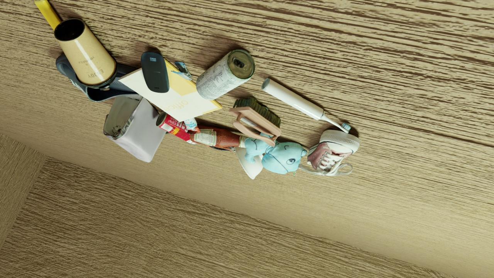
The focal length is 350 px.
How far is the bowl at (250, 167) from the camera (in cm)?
107.3
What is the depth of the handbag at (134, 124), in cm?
104.0
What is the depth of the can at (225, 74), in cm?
66.7
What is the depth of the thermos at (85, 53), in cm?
73.5
